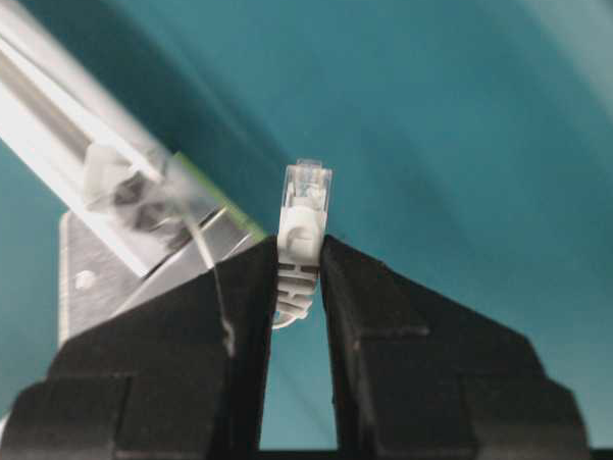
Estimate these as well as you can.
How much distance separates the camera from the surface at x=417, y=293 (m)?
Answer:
Its depth is about 0.104 m.
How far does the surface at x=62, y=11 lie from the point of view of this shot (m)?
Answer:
Roughly 0.212 m.
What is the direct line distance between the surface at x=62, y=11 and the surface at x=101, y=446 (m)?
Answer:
They're about 0.182 m apart.
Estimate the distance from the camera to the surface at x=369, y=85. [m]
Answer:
The depth is 0.219 m.
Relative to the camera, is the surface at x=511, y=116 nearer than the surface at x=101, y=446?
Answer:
nope
